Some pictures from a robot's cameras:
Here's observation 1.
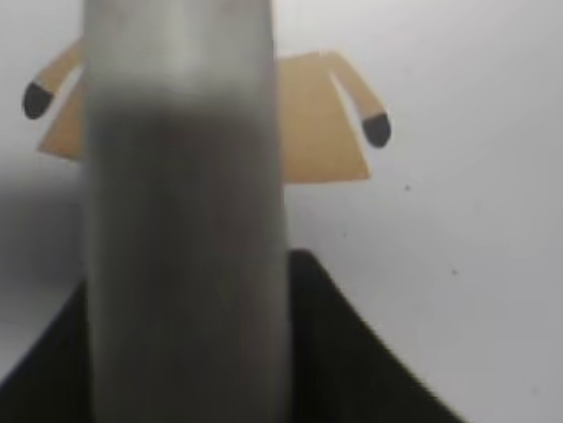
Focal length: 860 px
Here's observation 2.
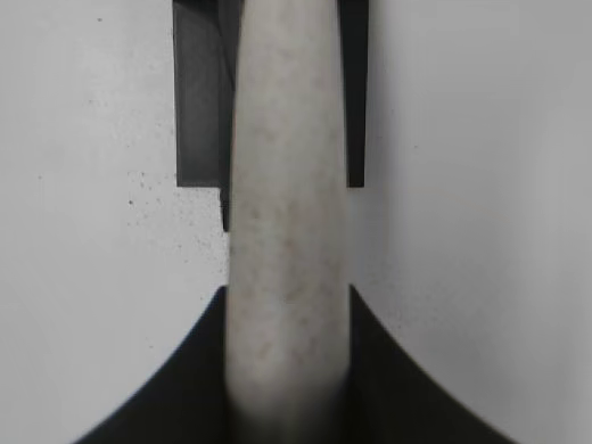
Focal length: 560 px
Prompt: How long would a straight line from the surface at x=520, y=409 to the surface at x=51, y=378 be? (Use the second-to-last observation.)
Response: 11 cm.

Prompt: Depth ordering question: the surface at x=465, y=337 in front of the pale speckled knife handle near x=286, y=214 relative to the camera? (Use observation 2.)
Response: No.

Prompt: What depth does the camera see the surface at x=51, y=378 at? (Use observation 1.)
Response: 9 cm.

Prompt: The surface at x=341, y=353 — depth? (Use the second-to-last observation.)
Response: 9 cm.

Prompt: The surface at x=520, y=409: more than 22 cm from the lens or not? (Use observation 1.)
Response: No.

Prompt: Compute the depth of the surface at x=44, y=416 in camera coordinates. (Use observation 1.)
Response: 8 cm.

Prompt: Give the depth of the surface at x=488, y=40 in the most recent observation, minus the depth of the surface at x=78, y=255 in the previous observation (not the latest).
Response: 7 cm.

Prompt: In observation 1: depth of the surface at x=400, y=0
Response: 16 cm.

